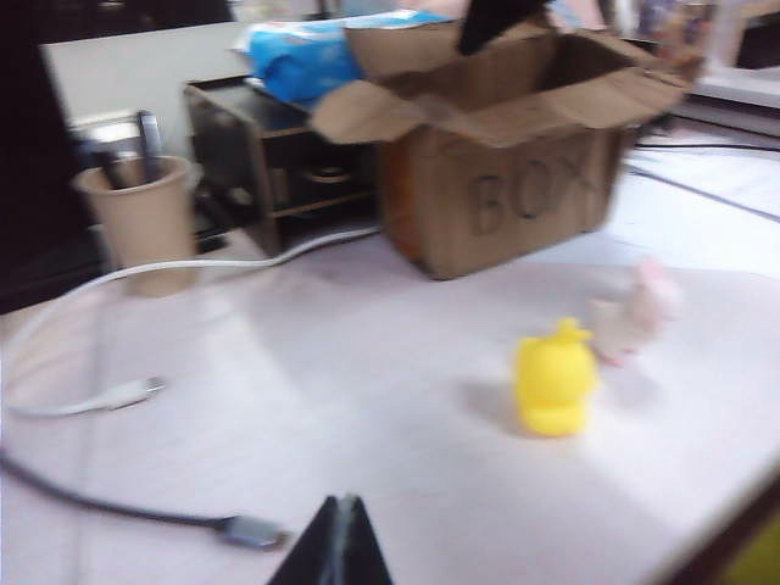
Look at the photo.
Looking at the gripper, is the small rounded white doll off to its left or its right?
Right

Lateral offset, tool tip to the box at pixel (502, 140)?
6.6 cm to the right

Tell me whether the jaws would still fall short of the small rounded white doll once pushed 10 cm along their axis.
Yes

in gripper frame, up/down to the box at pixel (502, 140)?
0.2 cm up

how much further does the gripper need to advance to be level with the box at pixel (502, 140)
About 25.7 cm

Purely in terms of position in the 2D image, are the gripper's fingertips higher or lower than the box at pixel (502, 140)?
Lower

